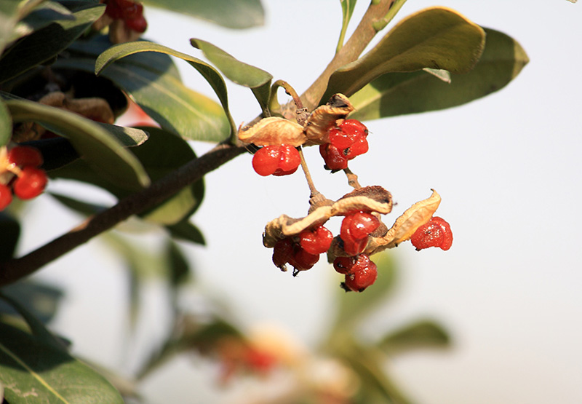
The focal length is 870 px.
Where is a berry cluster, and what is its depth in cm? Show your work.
Location: (302, 249)
Opposite edges: (273, 263), (332, 234)
Size in pixels = sqrt((332 - 273)**2 + (263 - 234)**2) = 66 px
Actual size ~ 1.3 cm
Depth = focal length * actual size / size in pixels = 870 * 1.3 / 66 = 17.1 cm
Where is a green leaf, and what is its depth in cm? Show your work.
Location: (439, 91)
Opposite edges: (351, 114), (526, 56)
Size in pixels = sqrt((526 - 351)**2 + (114 - 56)**2) = 184 px
Actual size ~ 4.5 cm
Depth = focal length * actual size / size in pixels = 870 * 4.5 / 184 = 21.3 cm
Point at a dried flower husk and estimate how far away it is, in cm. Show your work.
Location: (327, 212)
Opposite edges: (262, 235), (389, 193)
Size in pixels = sqrt((389 - 262)**2 + (235 - 193)**2) = 134 px
Actual size ~ 2.6 cm
Depth = focal length * actual size / size in pixels = 870 * 2.6 / 134 = 16.9 cm
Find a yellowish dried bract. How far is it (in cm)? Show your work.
Location: (273, 132)
Opposite edges: (238, 133), (304, 133)
Size in pixels = 304 - 238 = 66 px
Actual size ~ 1.3 cm
Depth = focal length * actual size / size in pixels = 870 * 1.3 / 66 = 17.1 cm
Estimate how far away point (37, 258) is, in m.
0.20
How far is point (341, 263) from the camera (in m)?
0.18
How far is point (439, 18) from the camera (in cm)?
16.3
